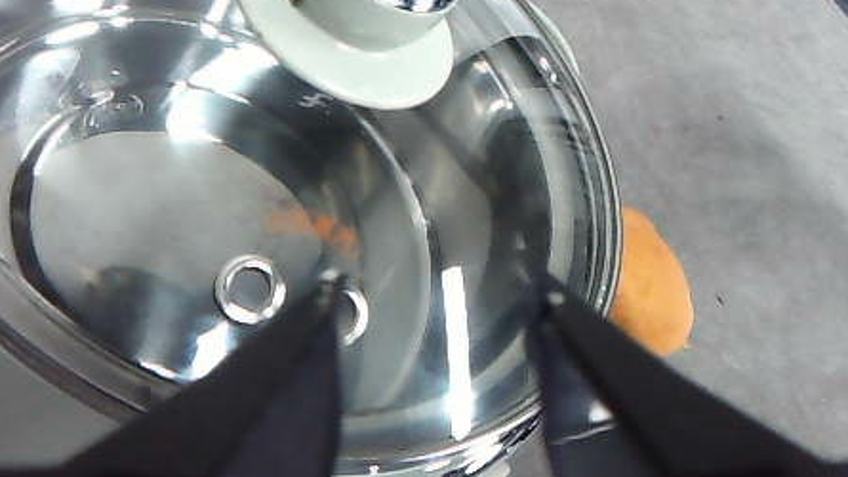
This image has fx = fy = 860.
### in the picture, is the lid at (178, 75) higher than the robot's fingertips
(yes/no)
yes

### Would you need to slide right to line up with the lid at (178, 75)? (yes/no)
no

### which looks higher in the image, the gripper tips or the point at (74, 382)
the gripper tips

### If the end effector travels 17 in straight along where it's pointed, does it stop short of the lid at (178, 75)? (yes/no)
no

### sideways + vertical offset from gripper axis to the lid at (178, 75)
left: 4.2 in, down: 1.3 in

